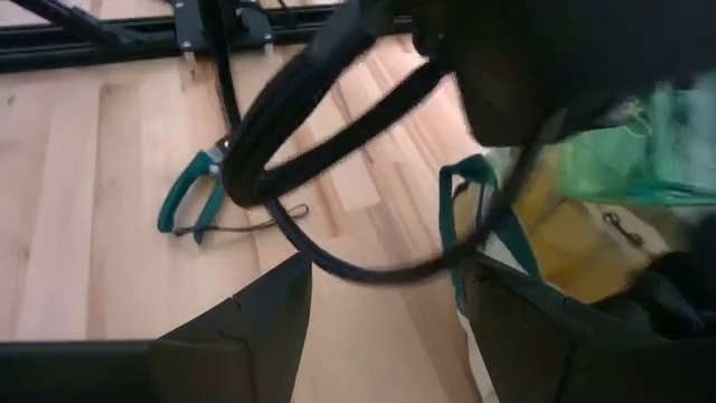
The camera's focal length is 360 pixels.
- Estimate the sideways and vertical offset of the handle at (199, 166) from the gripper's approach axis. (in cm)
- Shift 16.8 cm left and 3.8 cm down.
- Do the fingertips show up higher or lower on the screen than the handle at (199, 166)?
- In the picture, the fingertips appear lower than the handle at (199, 166).
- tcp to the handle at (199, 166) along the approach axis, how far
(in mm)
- 259 mm from the fingertips.
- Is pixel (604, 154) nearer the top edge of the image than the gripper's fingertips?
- Yes.
